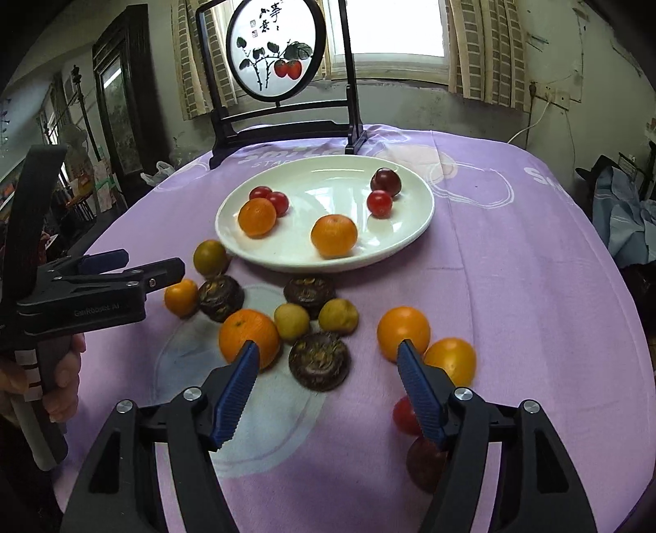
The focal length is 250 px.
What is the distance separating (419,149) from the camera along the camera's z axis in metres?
0.418

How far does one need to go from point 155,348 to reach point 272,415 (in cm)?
13.8

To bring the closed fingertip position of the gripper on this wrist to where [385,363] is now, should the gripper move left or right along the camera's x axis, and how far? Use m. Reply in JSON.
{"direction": "right", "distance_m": 0.038}

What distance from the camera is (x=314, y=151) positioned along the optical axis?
477 mm

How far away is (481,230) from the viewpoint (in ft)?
0.826

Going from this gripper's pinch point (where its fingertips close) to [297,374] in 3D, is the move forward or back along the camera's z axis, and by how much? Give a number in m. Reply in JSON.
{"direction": "forward", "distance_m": 0.026}

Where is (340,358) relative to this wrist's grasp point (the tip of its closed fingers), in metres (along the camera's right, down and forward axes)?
(0.006, 0.015, 0.029)

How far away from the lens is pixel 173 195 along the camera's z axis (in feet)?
1.405

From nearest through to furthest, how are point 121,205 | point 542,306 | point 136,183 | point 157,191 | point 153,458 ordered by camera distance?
point 153,458 → point 542,306 → point 157,191 → point 136,183 → point 121,205

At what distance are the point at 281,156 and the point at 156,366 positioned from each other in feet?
1.476

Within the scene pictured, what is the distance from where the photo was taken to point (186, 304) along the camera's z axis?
20.5 centimetres

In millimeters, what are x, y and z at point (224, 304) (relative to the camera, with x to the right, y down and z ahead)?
(-89, 21, 202)

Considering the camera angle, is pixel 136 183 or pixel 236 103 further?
pixel 136 183

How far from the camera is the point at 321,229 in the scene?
0.734 ft

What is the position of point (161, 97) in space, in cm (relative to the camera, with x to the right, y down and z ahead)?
(-106.7, -115.6, 102.1)

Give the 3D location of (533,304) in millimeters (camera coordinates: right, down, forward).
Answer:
(187, 23, 175)

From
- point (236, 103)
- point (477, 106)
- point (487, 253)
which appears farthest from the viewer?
point (236, 103)

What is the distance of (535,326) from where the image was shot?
160 millimetres

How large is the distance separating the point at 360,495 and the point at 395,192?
0.997ft

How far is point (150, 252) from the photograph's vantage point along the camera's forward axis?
305 mm

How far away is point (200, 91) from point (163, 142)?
0.643 m

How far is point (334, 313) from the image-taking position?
177 mm

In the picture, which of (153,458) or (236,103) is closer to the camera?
(153,458)

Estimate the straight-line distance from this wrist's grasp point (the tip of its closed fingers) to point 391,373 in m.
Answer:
0.061

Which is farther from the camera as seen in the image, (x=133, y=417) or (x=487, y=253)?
(x=487, y=253)

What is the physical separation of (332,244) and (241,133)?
0.506m

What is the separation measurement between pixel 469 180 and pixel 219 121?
0.575 metres
